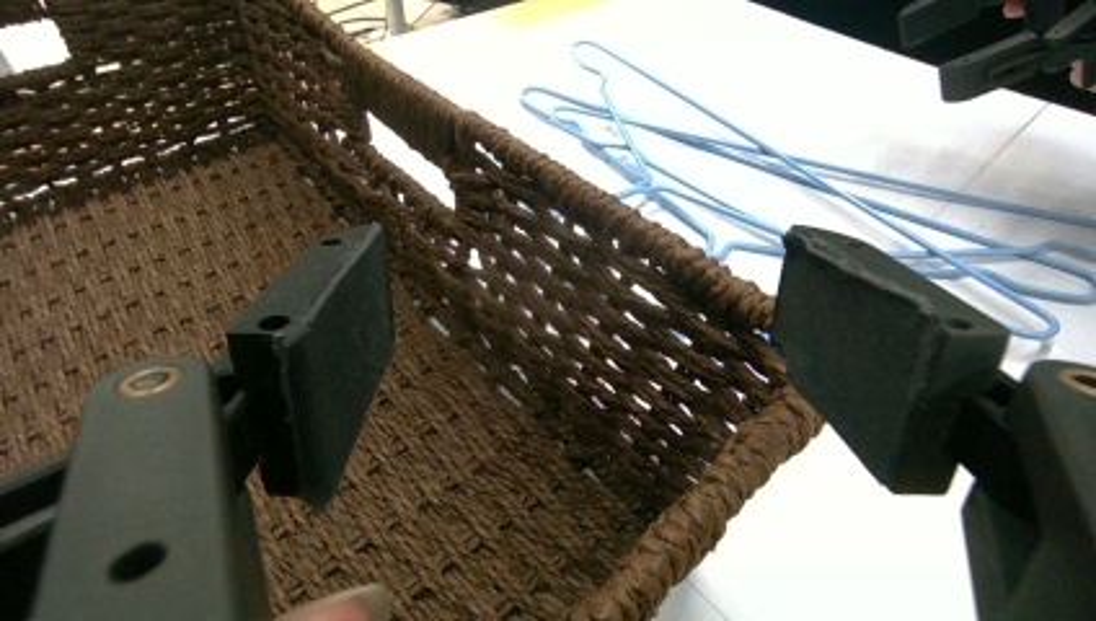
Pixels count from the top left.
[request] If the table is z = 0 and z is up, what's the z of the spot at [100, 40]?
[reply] 0.081m
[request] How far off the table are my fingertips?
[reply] 0.137m
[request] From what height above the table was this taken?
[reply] 0.212m
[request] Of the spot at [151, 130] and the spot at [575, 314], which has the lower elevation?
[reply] The spot at [151, 130]
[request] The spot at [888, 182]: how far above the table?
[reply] 0.000m
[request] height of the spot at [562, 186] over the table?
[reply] 0.114m
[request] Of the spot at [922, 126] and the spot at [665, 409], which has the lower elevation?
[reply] The spot at [922, 126]
